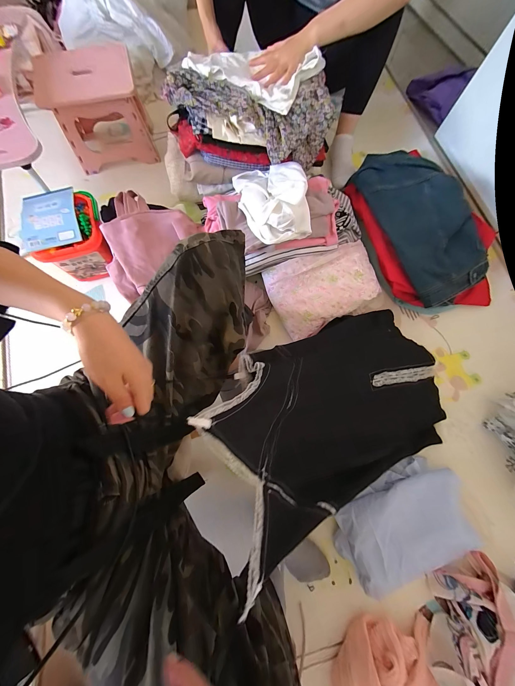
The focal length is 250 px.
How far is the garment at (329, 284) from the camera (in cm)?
71.7
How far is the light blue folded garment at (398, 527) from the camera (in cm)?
57.1
